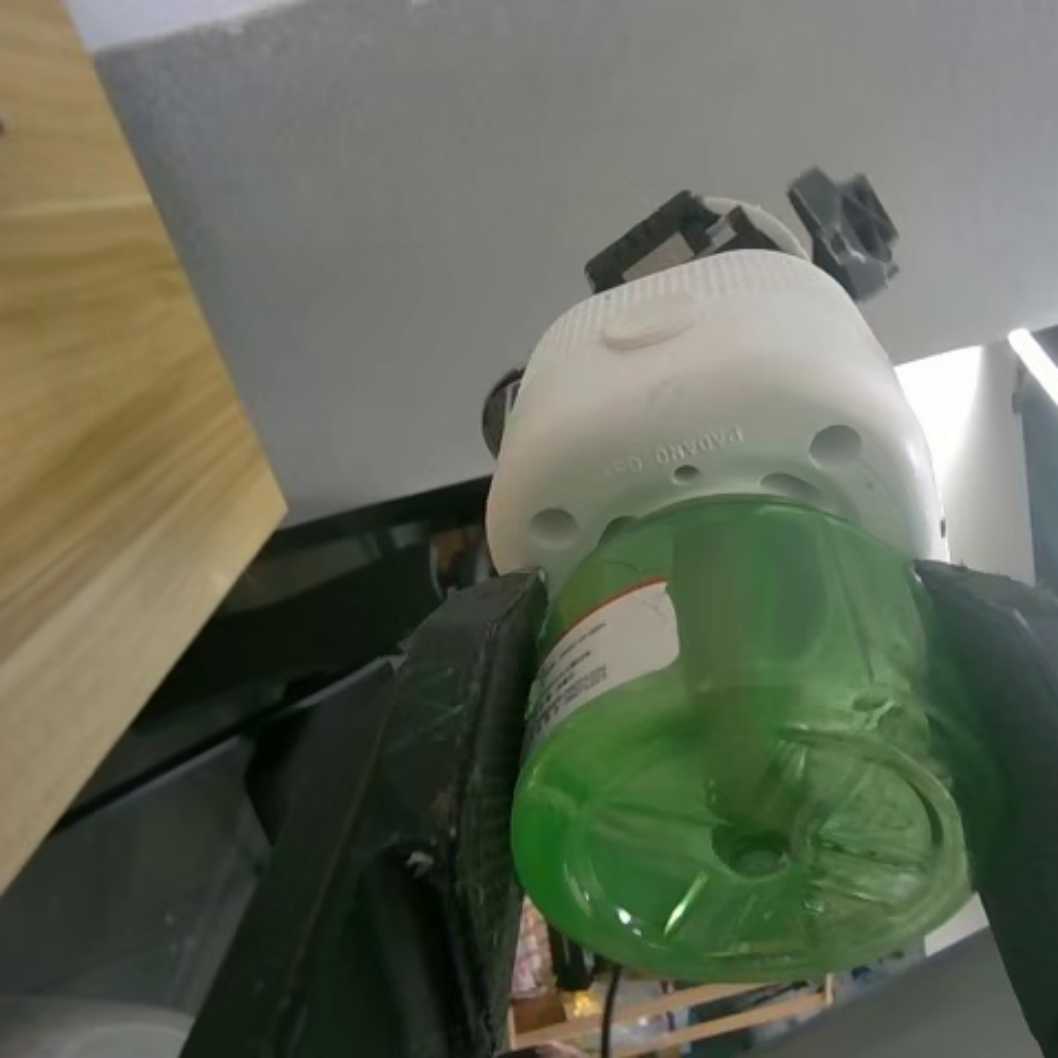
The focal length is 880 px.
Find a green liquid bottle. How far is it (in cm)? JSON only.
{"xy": [743, 770], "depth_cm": 7.1}
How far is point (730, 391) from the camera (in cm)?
9.2
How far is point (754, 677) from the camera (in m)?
0.069
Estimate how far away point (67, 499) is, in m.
0.365
